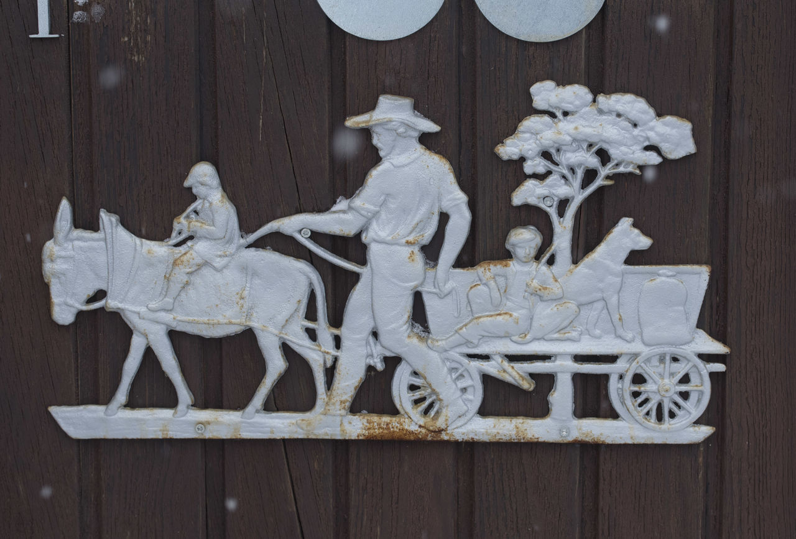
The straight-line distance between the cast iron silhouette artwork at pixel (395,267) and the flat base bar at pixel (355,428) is 93 millimeters.
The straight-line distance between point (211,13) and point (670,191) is 267 millimeters.
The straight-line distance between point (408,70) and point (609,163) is 118 millimeters.
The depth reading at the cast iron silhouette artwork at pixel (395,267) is 507 millimeters.
